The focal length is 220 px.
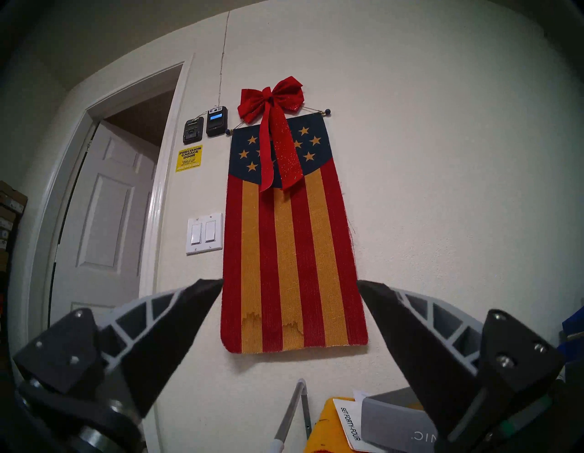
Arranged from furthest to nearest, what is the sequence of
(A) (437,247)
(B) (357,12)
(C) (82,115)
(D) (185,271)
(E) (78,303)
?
(C) (82,115), (B) (357,12), (E) (78,303), (D) (185,271), (A) (437,247)

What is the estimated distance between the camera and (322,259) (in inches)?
21.96

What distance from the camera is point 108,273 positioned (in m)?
1.101

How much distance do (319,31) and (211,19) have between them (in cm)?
91.0

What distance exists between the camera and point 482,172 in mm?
570

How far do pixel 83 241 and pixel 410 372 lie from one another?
60.30 inches

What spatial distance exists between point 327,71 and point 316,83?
3.40 inches

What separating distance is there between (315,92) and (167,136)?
0.609 m

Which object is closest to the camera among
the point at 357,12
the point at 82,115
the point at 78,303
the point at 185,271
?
the point at 185,271

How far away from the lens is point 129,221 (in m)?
1.284

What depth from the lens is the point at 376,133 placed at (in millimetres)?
680

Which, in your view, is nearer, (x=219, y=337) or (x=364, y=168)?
(x=219, y=337)

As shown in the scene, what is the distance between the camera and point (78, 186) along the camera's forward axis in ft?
3.594

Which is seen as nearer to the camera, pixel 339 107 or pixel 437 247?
pixel 437 247

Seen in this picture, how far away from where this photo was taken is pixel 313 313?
51.4cm

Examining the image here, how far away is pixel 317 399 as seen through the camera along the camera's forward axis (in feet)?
1.457

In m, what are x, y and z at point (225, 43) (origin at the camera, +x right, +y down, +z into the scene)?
(-0.359, -1.001, 1.084)

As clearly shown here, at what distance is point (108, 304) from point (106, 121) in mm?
1218

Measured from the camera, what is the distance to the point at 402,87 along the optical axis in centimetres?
73.8

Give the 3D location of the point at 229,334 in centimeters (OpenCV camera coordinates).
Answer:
(-14.0, 25.2, 49.4)

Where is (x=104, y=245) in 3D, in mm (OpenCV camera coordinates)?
(-1060, 116, 1134)

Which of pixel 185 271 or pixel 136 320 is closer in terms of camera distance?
pixel 136 320

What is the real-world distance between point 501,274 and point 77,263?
5.696ft
